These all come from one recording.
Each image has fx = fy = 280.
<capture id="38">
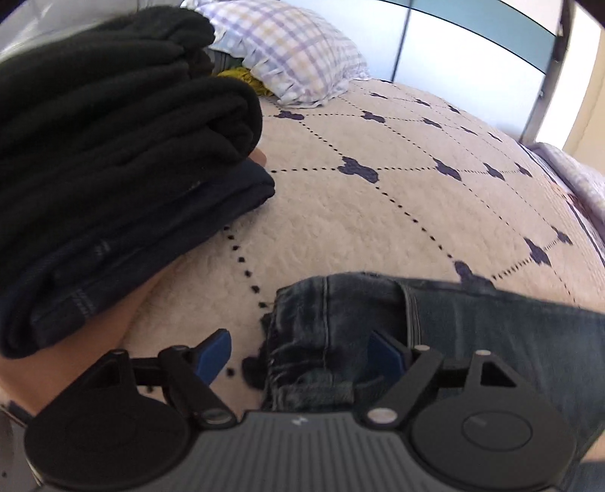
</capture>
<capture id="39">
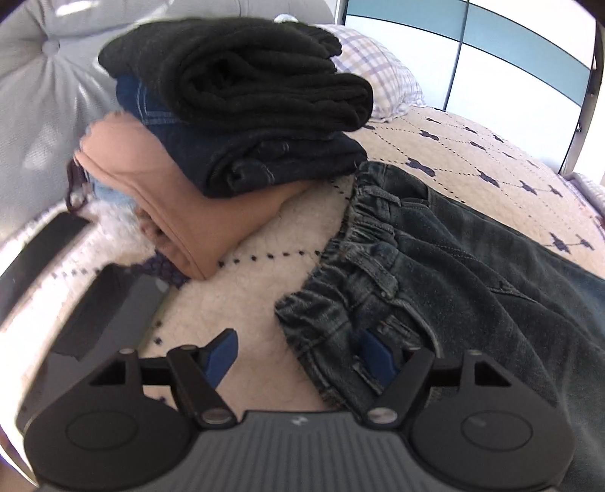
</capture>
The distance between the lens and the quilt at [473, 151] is 24.8 in.
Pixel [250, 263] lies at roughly 9.0 in from the camera.
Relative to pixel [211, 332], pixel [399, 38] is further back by 40.4 in.
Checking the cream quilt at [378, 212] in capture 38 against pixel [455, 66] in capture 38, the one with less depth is the cream quilt at [378, 212] in capture 38.
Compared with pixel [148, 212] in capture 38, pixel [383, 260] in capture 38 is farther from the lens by 4.7 in.
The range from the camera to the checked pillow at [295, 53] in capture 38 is 19.0 in.
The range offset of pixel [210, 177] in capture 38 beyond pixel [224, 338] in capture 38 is 1.7 in.
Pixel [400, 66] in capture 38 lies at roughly 47.5 in from the camera.
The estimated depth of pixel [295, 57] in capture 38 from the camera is 19.2 in.
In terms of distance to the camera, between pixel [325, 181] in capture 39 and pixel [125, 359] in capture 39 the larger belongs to pixel [325, 181] in capture 39.
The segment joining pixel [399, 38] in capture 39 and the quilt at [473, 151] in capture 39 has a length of 47.6 in.
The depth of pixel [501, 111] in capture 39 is 45.8 in.
